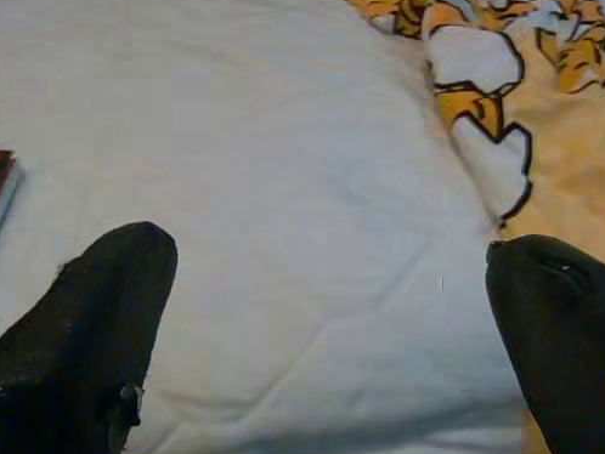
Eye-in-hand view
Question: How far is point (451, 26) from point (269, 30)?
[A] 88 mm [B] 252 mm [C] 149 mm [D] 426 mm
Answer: B

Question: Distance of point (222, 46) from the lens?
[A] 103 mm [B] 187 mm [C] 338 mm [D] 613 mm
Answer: D

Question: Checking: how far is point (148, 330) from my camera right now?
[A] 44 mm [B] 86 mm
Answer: B

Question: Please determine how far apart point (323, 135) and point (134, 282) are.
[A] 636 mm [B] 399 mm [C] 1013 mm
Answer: B

